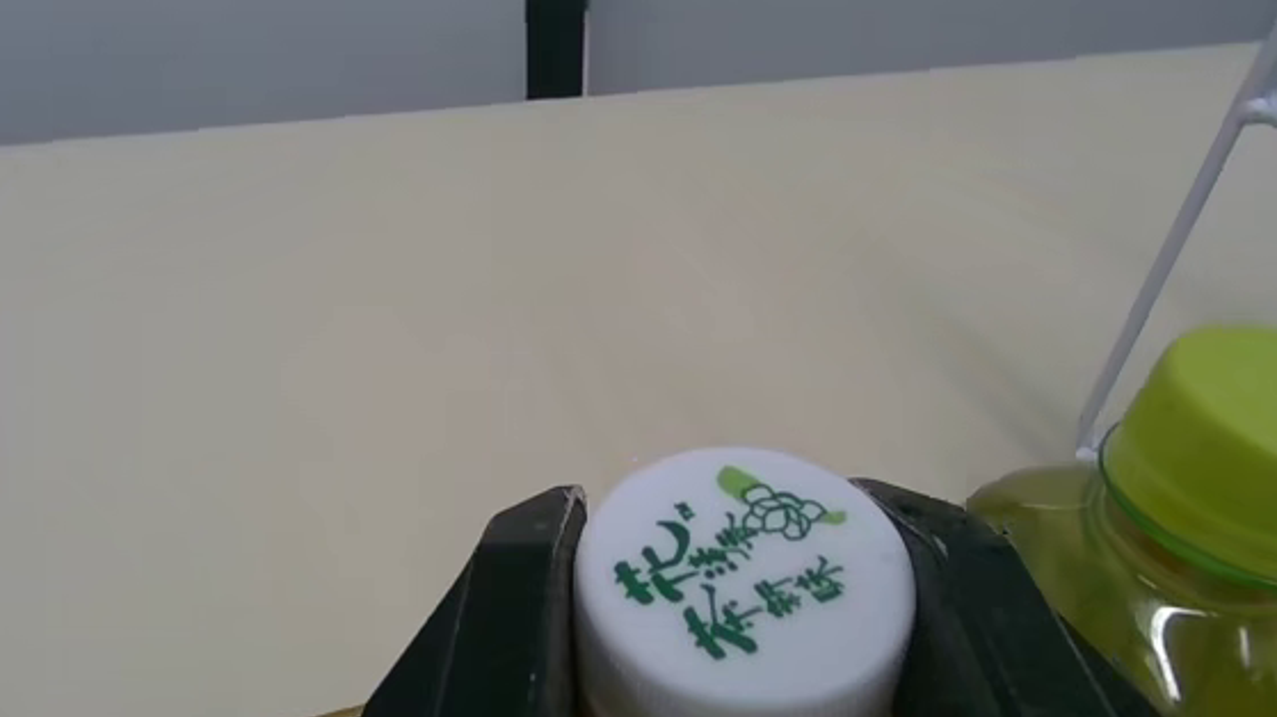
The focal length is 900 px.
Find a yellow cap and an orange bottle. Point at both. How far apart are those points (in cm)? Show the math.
Yellow cap: pixel (1239, 448), depth ≈ 9.0 cm
Orange bottle: pixel (745, 597), depth ≈ 7.8 cm
Difference in the image plane ≈ 5.3 cm
Depth difference = 9.0 − 7.8 = 1.2 cm
Straight-line distance = √(difference in the image plane² + depth difference²) = √(5.3² + 1.2²) = 5.4 cm
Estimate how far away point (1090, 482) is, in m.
0.110
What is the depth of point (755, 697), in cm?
7.1
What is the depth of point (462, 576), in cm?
7.7
